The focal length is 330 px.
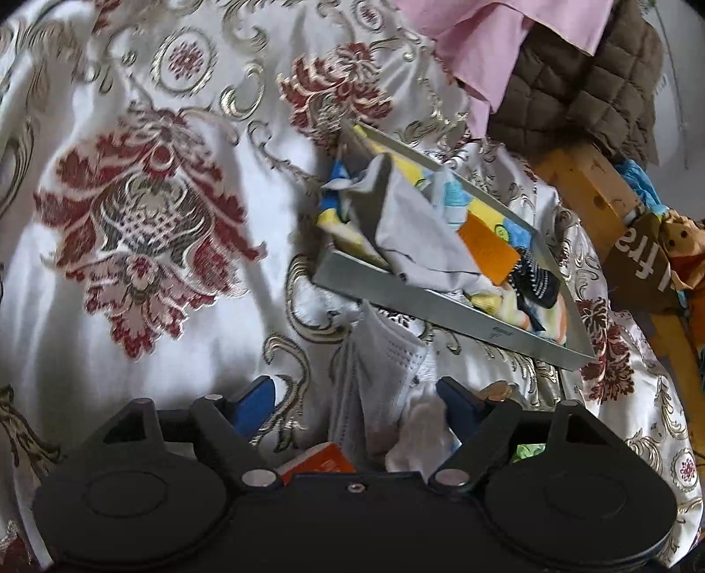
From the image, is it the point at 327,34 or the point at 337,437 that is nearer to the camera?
the point at 337,437

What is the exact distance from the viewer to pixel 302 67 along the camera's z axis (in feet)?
1.04

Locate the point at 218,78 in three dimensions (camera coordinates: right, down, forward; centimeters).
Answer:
(-13.6, -22.1, 24.7)

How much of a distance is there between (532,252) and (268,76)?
0.46 meters

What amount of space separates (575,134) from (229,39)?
0.72 metres

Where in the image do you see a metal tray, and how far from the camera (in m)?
[397, 300], 0.247 m

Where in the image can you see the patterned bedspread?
[176,309]

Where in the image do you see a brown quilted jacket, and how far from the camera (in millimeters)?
[586,88], 470 millimeters

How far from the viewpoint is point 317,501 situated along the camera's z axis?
5.4cm

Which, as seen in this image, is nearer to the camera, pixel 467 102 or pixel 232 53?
pixel 232 53

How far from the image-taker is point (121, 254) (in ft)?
0.46

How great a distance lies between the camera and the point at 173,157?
17.3 cm

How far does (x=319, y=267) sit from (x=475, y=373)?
0.16m

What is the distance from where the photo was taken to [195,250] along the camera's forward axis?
16.9 centimetres

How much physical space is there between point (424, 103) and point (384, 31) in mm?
132

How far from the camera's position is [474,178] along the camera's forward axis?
49.1cm

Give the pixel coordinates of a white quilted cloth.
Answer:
(379, 375)

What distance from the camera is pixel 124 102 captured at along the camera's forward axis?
0.16 meters

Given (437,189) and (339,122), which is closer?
(437,189)

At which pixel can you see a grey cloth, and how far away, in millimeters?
(410, 229), 241 millimeters

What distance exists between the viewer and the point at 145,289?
5.64 inches

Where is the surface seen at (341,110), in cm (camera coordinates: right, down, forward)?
(-2.1, -24.8, 37.3)
